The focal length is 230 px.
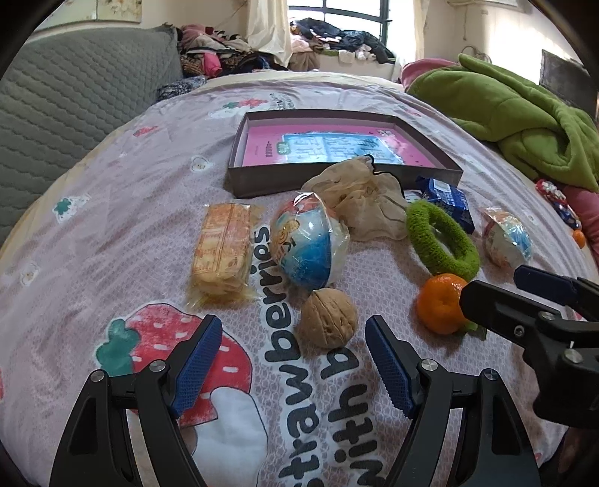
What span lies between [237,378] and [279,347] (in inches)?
1.20

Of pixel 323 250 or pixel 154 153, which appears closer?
pixel 323 250

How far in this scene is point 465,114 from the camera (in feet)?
1.59

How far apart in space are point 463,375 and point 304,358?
3.34 inches

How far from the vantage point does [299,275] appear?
0.14 metres

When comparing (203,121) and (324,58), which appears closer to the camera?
(203,121)

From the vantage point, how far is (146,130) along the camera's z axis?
1.353 feet

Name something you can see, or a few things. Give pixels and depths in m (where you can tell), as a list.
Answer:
- walnut [328,318]: 0.115 m
- green blanket [513,112]
- beige mesh pouch [361,202]
- shallow dark box [247,183]: 0.227 m
- cracker pack [222,249]: 0.151 m

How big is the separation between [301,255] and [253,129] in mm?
326

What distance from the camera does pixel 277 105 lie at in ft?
1.53

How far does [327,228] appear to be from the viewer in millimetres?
136

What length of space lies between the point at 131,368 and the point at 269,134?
36.5 cm

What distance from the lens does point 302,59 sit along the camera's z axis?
182.7 centimetres

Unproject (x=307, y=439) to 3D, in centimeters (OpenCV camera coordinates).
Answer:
(0.6, 9.2, 8.9)

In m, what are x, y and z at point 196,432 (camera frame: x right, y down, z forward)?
(-0.053, 0.094, 0.088)

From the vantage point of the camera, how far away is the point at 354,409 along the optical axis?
99 millimetres

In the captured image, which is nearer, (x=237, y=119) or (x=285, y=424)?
(x=285, y=424)

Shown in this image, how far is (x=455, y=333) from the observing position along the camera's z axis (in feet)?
0.40
